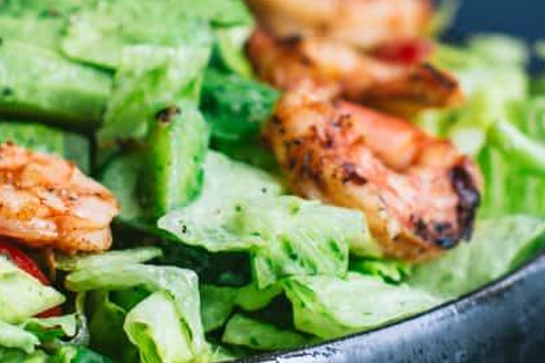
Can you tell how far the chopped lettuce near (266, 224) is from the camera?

Around 21.6 in

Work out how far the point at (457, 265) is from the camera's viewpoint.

Around 22.8 in

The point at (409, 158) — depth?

Around 23.2 in

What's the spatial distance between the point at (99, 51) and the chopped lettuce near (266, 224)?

Around 2.7 in

